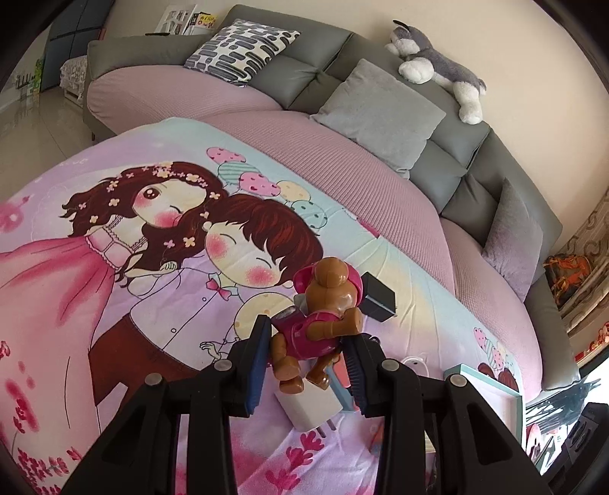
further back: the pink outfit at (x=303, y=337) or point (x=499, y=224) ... point (x=499, y=224)
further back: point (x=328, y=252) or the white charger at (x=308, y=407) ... point (x=328, y=252)
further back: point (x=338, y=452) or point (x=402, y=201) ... point (x=402, y=201)
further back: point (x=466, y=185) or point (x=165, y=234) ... point (x=466, y=185)
